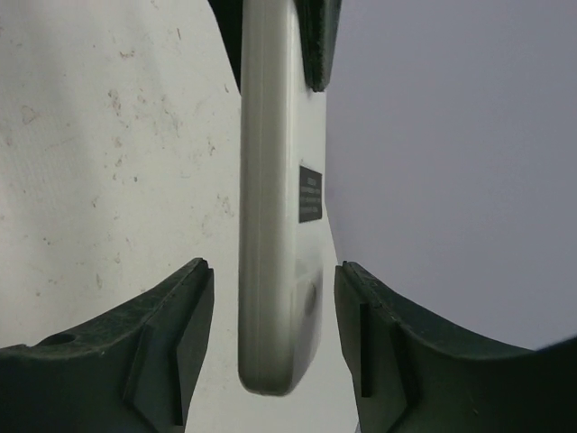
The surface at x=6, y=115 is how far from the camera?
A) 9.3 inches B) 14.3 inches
A) 9.3 inches
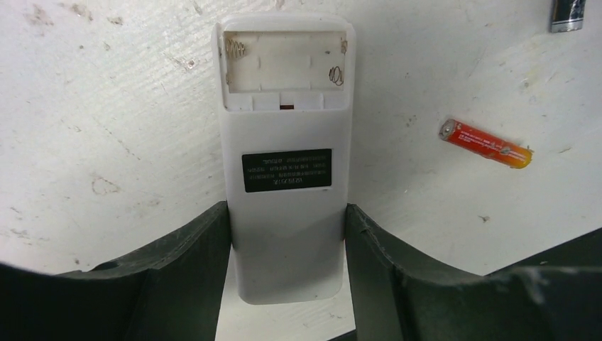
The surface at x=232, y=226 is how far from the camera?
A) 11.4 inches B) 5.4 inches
B) 5.4 inches
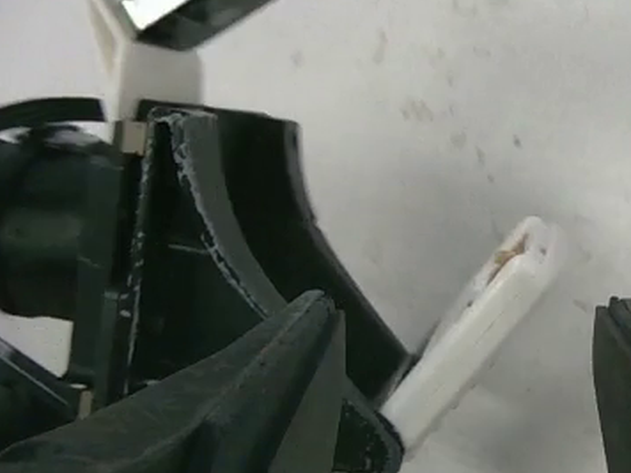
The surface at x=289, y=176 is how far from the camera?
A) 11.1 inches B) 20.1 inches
A) 11.1 inches
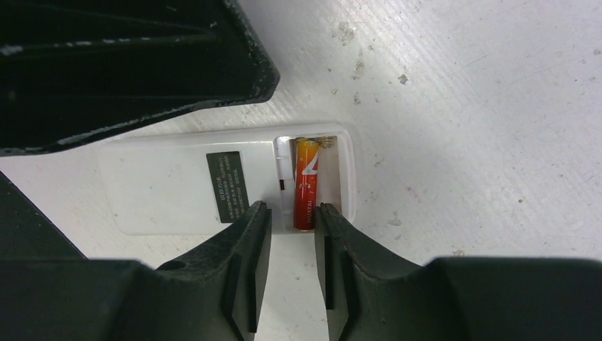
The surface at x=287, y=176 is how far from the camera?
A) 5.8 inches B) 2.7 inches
A) 5.8 inches
